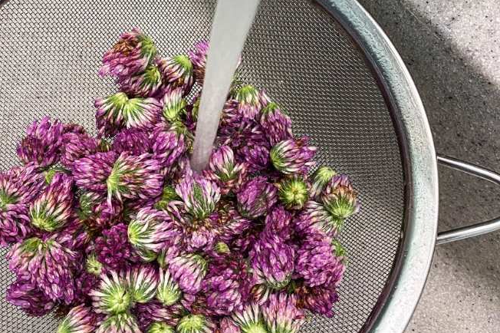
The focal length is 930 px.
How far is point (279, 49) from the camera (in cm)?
46.2
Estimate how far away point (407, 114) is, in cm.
40.9
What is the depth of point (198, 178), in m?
0.39
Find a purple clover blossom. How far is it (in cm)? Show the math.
Pixel: (45, 267)
Edge pixels: (14, 245), (74, 287)
Apparent size = sqrt((74 - 14)^2 + (287 - 245)^2) = 73 px
Actual size: about 3.0 cm
Depth = focal length * actual size / apparent size = 930 * 3.0 / 73 = 38.2 cm
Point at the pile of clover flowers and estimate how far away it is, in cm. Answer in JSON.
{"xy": [172, 222], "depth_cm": 37.7}
